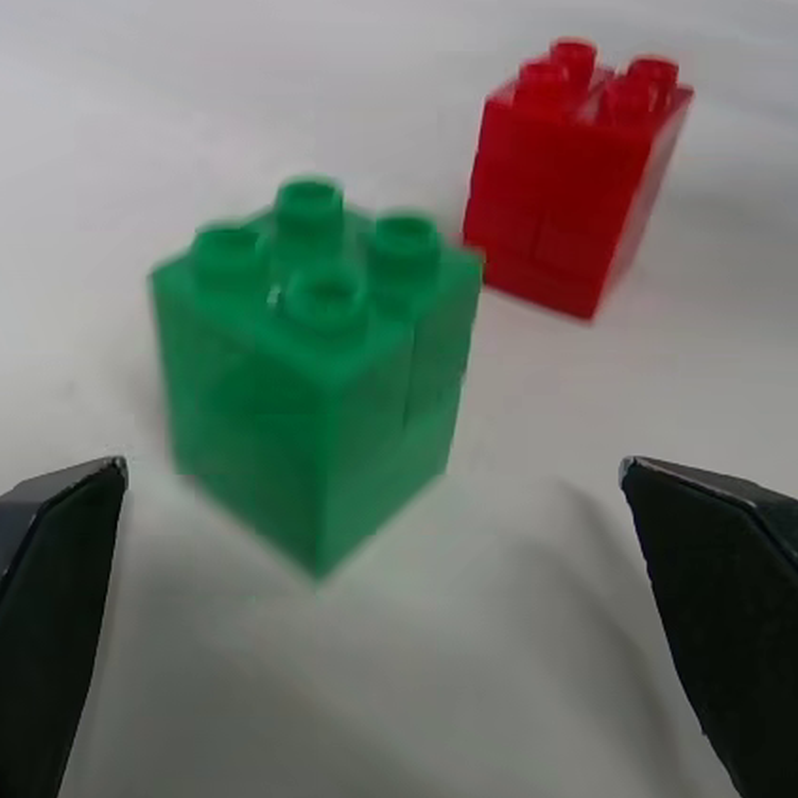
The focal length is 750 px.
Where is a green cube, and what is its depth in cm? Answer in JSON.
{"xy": [318, 377], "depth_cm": 8.5}
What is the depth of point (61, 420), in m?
0.128
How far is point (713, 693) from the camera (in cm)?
8.1
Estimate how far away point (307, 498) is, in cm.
10.0
